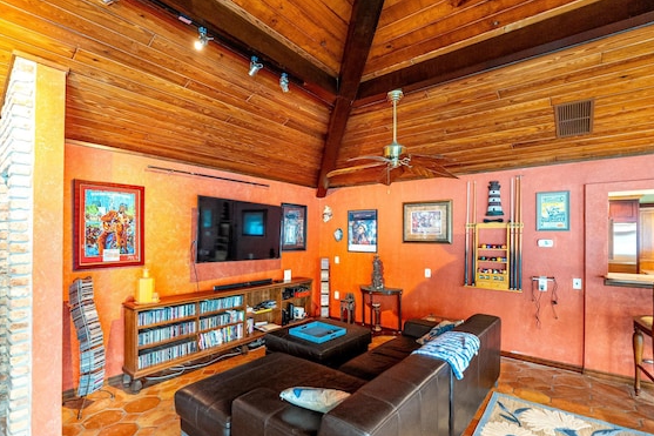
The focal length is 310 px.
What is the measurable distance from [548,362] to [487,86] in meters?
3.42

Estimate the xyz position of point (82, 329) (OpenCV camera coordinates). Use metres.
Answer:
(-2.12, 0.97, 2.69)

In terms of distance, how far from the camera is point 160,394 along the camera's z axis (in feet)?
10.3

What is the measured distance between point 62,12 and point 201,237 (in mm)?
2452

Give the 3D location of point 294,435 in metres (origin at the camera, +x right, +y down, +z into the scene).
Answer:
(-0.17, 1.13, 1.59)

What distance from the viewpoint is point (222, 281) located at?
4468 mm

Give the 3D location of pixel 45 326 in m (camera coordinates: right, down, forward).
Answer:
(-2.03, 0.78, 2.23)

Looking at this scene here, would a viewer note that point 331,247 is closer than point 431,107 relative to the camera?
No

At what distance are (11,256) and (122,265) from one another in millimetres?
1307

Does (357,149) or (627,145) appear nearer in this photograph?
(627,145)

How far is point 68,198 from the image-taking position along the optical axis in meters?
3.10

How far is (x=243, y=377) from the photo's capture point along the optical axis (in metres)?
2.42

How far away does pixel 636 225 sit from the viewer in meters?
5.27

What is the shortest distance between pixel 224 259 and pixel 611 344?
15.6 feet

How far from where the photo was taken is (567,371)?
3.72 metres

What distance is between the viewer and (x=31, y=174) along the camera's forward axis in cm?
222

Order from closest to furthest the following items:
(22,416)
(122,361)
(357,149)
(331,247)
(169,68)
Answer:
(22,416) < (169,68) < (122,361) < (357,149) < (331,247)

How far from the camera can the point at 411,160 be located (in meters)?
2.88

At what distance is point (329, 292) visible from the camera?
589cm

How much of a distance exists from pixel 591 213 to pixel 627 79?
1.48m

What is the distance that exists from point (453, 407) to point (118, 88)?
12.5ft

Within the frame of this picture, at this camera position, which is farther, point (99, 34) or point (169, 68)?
point (169, 68)

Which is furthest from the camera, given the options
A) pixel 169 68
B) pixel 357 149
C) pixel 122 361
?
pixel 357 149
